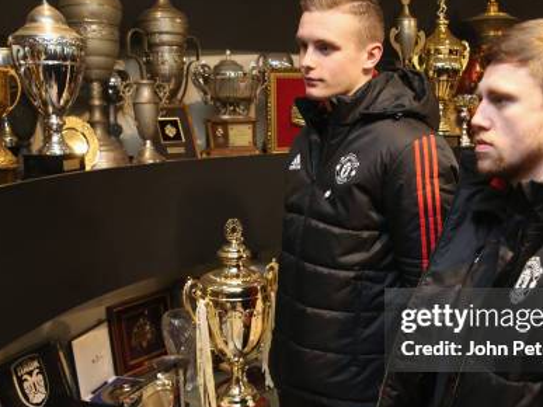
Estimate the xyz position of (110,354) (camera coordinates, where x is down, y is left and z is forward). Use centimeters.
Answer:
(51, 54, 207)

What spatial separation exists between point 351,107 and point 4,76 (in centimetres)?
76

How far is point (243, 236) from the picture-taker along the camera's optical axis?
207cm

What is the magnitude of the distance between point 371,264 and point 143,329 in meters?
1.09

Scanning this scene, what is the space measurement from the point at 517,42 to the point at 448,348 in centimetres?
51

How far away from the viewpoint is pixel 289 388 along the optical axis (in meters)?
1.50

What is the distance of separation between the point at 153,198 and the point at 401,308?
0.78m

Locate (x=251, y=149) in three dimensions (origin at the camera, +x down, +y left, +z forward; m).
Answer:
(-0.19, 0.07, 2.23)

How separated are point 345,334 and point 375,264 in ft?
0.58

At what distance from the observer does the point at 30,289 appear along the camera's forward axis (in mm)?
1266

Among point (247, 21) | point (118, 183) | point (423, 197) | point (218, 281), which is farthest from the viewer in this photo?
point (247, 21)

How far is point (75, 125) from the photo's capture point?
67.1 inches

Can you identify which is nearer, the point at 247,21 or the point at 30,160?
the point at 30,160

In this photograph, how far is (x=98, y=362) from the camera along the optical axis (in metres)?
2.01

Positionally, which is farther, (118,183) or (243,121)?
(243,121)

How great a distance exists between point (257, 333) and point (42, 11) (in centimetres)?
110

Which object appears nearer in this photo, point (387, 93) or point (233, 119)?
point (387, 93)

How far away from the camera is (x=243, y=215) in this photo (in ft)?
6.80

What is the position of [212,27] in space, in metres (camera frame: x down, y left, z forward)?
(-0.66, 0.22, 2.35)

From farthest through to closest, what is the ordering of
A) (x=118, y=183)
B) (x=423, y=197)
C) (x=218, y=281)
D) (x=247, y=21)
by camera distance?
(x=247, y=21) > (x=218, y=281) > (x=118, y=183) > (x=423, y=197)

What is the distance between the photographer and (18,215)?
121cm

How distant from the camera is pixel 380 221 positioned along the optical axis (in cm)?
138

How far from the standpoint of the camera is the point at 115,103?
6.39ft
